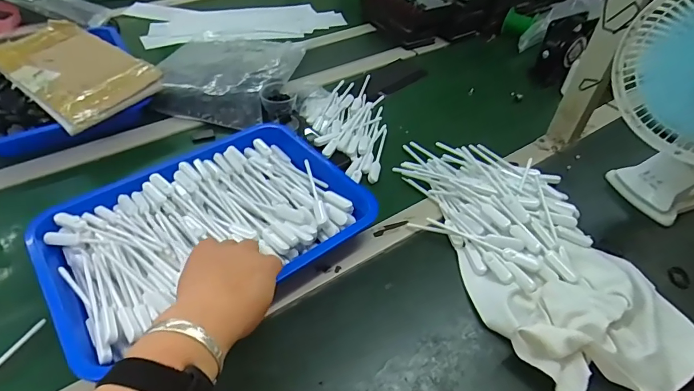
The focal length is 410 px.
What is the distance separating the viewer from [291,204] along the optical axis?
537mm

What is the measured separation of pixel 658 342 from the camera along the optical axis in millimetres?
444

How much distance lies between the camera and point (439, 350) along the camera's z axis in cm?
43.8

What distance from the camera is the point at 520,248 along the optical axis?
0.507 meters

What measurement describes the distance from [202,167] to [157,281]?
193 mm

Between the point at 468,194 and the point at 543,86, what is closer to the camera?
the point at 468,194

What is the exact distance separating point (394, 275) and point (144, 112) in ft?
1.651

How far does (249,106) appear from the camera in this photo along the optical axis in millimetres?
723

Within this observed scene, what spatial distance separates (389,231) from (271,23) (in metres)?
0.714

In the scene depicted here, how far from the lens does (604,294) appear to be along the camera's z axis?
0.463 meters

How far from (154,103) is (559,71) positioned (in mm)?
776

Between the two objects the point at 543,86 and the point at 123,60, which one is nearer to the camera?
the point at 123,60

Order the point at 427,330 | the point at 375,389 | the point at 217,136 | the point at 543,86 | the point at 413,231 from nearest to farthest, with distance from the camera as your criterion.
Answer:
1. the point at 375,389
2. the point at 427,330
3. the point at 413,231
4. the point at 217,136
5. the point at 543,86

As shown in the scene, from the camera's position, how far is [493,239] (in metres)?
0.514

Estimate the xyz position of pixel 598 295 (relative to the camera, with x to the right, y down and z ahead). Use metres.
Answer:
(0.280, 0.111, 0.463)

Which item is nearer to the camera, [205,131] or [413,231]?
[413,231]

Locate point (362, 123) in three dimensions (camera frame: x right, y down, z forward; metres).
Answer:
(0.027, -0.125, 0.720)

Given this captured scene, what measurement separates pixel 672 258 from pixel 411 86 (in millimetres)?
524

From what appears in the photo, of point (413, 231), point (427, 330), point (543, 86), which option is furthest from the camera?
point (543, 86)

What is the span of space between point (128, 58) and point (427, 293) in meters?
0.625

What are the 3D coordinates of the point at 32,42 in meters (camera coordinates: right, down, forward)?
(-0.568, -0.277, 0.740)

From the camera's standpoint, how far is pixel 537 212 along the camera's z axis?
545 mm

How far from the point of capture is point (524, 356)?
41.2cm
